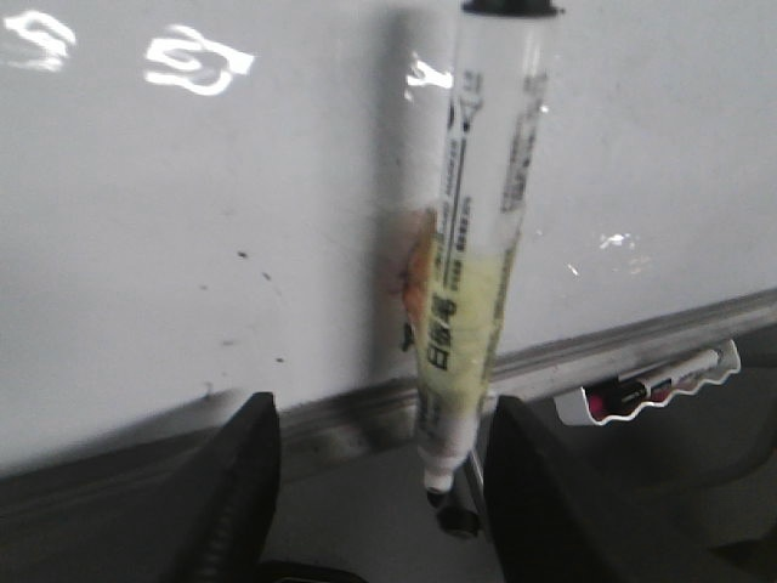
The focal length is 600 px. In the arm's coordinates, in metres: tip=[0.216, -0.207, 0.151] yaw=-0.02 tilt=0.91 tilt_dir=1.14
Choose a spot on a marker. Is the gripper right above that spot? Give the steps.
Marker: pixel (454, 306)
Going straight down, the gripper lands at: (291, 466)
Offset right in the picture ≈ 0.016 m
Offset up in the picture ≈ 0.030 m
Picture right, in the arm's axes = (cos(yaw), sin(yaw)) = (cos(-0.02), sin(-0.02)) = (1.000, -0.020)
Picture up, in the arm's axes = (-sin(yaw), cos(yaw)) = (0.020, 1.000)
Move = offset right × picture right + offset up × picture up = 0.016 × (1.000, -0.020) + 0.030 × (0.020, 1.000) = (0.017, 0.030) m
Target = tip + move = (0.216, -0.207) + (0.017, 0.030) = (0.233, -0.177) m
Distance to move = √(0.017² + 0.030²) = 0.034 m
Lined up (within 0.02 m)? 0.034 ≥ 0.02, so no
